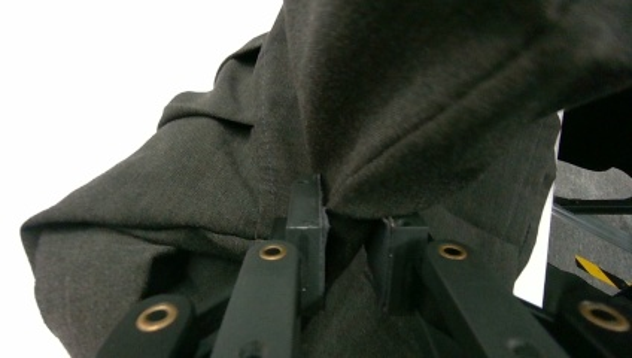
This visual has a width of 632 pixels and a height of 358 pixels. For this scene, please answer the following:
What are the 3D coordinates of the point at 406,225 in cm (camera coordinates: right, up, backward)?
(2.2, -1.1, -7.8)

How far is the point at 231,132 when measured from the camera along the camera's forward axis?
137mm

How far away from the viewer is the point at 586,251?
112.4 cm

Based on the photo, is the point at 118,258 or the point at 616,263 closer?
the point at 118,258

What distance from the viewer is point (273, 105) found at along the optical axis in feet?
0.407

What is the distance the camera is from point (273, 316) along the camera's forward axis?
0.172 feet

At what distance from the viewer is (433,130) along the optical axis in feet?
0.239

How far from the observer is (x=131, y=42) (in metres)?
0.275

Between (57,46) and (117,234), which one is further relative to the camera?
(57,46)

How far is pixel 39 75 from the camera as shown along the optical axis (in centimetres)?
23.5

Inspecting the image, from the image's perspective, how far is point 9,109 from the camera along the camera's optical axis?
21.4cm

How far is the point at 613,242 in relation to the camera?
3.797 ft

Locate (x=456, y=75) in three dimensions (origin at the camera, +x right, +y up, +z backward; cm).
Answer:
(3.0, 2.2, -6.9)

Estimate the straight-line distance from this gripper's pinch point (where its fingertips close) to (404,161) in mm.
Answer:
39

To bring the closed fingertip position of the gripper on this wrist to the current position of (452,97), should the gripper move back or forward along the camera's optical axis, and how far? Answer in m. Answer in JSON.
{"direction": "back", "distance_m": 0.043}

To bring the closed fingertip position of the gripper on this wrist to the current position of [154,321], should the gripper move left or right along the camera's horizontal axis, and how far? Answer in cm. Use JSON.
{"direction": "left", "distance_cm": 3.8}

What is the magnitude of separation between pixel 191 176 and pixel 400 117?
7.7cm

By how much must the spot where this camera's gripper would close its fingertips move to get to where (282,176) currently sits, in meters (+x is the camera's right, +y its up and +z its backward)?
(-0.022, 0.008, -0.007)

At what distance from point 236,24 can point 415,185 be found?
0.986ft

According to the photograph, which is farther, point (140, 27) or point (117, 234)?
point (140, 27)

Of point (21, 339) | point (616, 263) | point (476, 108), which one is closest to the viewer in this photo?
point (476, 108)

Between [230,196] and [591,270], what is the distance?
4.541ft

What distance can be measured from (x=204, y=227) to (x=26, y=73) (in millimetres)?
234

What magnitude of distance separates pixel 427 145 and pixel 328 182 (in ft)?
0.112

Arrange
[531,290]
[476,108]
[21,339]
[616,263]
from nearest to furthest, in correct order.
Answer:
[476,108] < [21,339] < [531,290] < [616,263]

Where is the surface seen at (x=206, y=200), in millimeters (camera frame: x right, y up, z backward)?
(-38, -7, -112)

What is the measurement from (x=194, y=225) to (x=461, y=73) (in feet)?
0.295
